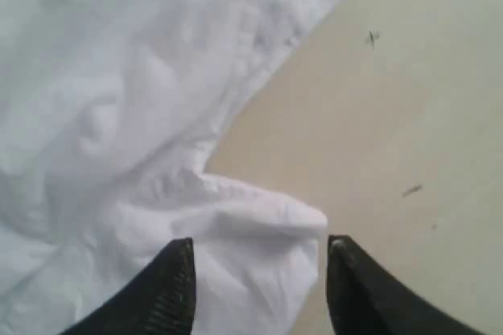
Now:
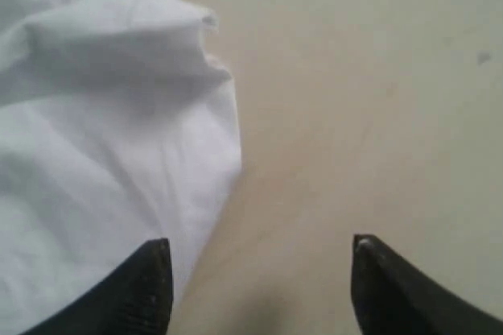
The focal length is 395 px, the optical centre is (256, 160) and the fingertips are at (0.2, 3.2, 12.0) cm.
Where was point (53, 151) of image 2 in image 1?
[212, 273]
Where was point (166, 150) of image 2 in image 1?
[280, 273]
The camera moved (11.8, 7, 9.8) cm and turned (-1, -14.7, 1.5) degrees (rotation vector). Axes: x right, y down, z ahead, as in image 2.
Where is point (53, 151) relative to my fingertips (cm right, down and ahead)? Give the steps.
Match in image 1: (212, 273)
Lens distortion: small
Corrected for the turn = (212, 273) rotated by (1, 14.7, -1.5) degrees = (317, 266)
Shift in x = 317 - 53 = 264 px
Pixels from centre = 317 - 256 = 61 px
Depth = (focal length * move right - pixels from centre * move ahead) / shift = (395 * 11.8 - 61 * 9.8) / 264 = (4661 - 597.8) / 264 = 4063.2 / 264 = 15.4 cm
Right of the camera = (x - centre x) * depth / focal length = (53 - 256) * 15.4 / 395 = -7.9 cm
Down from the camera = (y - centre y) * depth / focal length = (151 - 160) * 15.4 / 395 = -0.4 cm
Offset = (right, down, depth) - fingertips = (-7.9, -0.4, 15.4) - (0.2, 3.2, 12.0) = (-8.1, -3.6, 3.4) cm
Between the fingers? no
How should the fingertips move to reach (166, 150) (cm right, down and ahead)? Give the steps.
Match in image 1: (280, 273)
Lens distortion: small
Corrected for the turn = (280, 273) rotated by (1, 14.7, -1.5) degrees = (388, 269)
Shift in x = 388 - 166 = 222 px
Pixels from centre = 388 - 256 = 132 px
Depth = (focal length * move right - pixels from centre * move ahead) / shift = (395 * 11.8 - 132 * 9.8) / 222 = (4661 - 1293.6) / 222 = 3367.4 / 222 = 15.2 cm
Right of the camera = (x - centre x) * depth / focal length = (166 - 256) * 15.2 / 395 = -3.5 cm
Down from the camera = (y - centre y) * depth / focal length = (150 - 160) * 15.2 / 395 = -0.4 cm
Offset = (right, down, depth) - fingertips = (-3.5, -0.4, 15.2) - (0.2, 3.2, 12.0) = (-3.7, -3.6, 3.2) cm
Between the fingers? no
